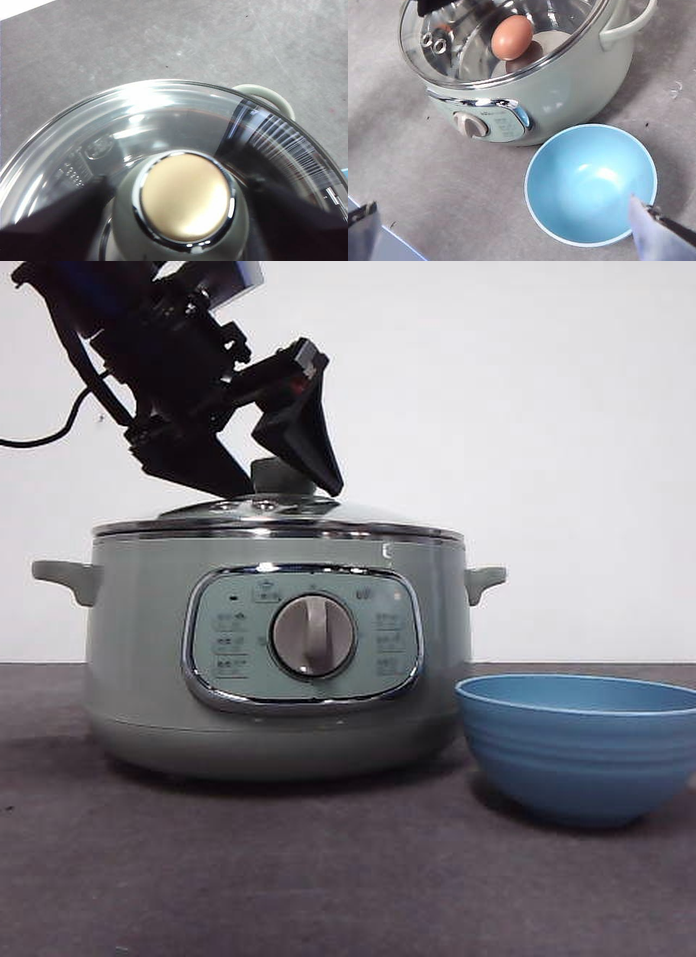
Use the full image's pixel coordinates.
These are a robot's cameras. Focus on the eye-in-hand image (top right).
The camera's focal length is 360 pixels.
Input: The plate seen at <591, 183> within 200 mm of the fingers' ends?
Output: No
Input: Would a 600 mm advance of the TCP along its approach vector fall short of the egg seen at <511, 36>?
Output: No
Input: What left/right and up/down correction puts the egg seen at <511, 36> dead ahead of the jaws? Answer in a sentence.
Output: To face the egg seen at <511, 36> head-on, the hand should translate 5 mm to the right and 34 mm up.
